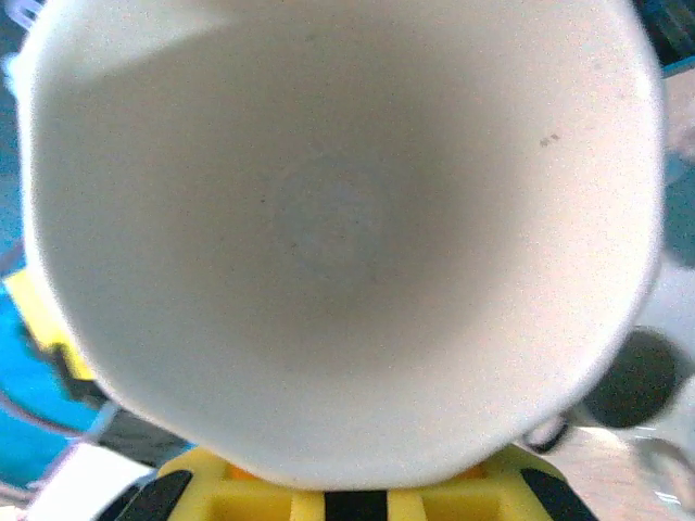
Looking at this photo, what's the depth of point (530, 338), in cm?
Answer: 6.7 cm
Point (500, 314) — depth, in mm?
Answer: 75 mm
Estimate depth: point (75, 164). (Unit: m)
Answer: 0.062 m
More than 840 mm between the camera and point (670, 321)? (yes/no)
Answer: no
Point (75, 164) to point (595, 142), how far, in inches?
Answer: 3.1 in
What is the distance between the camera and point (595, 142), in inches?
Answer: 2.6 in
